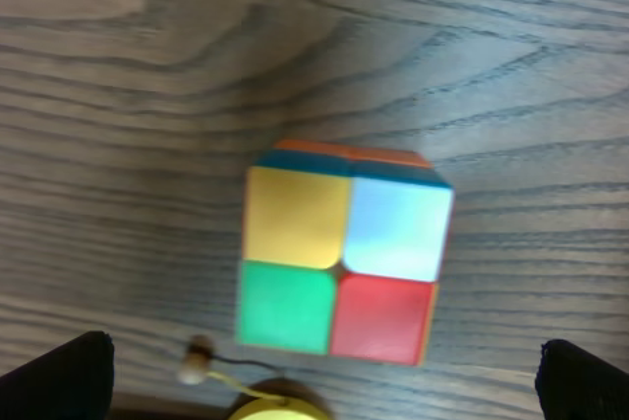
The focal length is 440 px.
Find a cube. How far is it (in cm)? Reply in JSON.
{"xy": [349, 204], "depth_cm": 10.6}
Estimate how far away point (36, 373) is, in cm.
7.2
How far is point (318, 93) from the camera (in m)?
0.150
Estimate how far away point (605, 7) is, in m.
0.137
